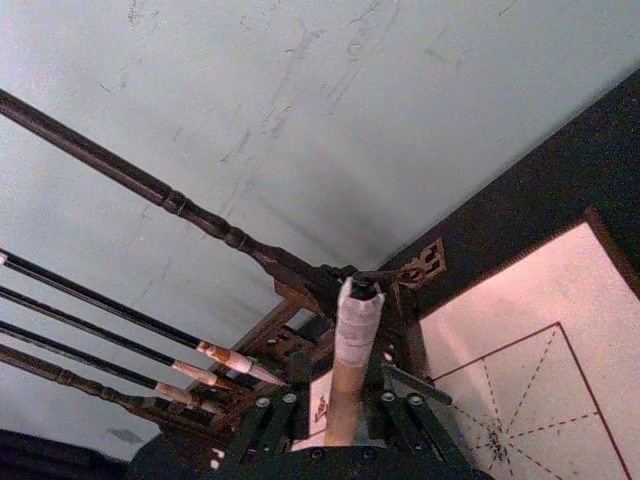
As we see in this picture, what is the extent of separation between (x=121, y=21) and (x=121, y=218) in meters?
0.188

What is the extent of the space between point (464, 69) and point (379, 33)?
0.065 meters

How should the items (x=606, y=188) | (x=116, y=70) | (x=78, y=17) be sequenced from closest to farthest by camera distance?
(x=606, y=188), (x=78, y=17), (x=116, y=70)

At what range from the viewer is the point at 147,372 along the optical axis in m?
0.606

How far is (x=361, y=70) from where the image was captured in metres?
0.278

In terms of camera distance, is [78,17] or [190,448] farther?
[190,448]

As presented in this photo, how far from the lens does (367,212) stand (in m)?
0.364

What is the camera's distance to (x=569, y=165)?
0.868 feet

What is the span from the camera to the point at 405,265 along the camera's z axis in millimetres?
362

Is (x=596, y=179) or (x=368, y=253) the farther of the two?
(x=368, y=253)

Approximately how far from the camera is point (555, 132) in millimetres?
297

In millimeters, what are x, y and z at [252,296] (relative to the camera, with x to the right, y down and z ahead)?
(-76, 66, 461)

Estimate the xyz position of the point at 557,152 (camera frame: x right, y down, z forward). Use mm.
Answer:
(172, -63, 280)

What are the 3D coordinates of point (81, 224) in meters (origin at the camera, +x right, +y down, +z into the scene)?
(-0.241, -0.016, 0.400)

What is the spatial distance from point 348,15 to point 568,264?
0.206m

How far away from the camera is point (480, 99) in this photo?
0.286 m

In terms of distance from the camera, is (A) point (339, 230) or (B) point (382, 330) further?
(A) point (339, 230)

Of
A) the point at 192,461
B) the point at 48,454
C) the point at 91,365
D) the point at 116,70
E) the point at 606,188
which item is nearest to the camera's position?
the point at 606,188

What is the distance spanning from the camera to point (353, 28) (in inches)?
10.24

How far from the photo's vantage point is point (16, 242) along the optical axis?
0.423 meters

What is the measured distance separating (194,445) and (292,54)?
1.231 ft

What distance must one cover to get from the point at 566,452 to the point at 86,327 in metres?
0.310

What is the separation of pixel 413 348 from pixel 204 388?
0.194m
